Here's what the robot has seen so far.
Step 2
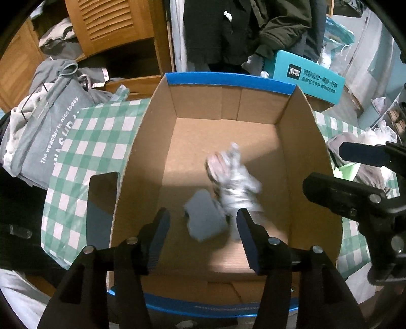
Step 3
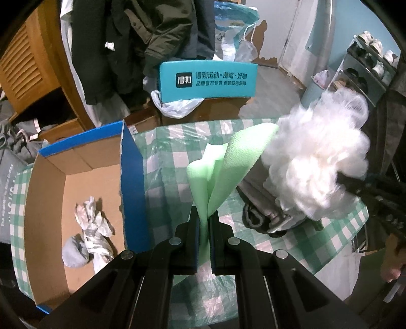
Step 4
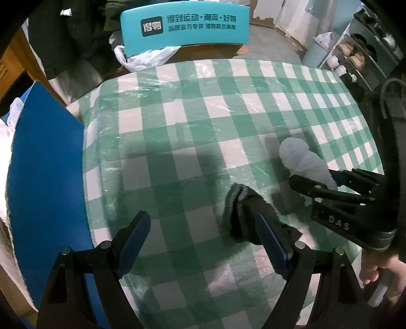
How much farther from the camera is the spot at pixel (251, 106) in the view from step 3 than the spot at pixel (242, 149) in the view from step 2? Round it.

71 cm.

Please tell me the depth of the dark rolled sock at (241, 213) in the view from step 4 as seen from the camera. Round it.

14 cm.

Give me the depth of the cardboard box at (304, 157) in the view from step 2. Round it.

19 cm.

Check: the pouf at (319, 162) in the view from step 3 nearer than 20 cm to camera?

Yep.

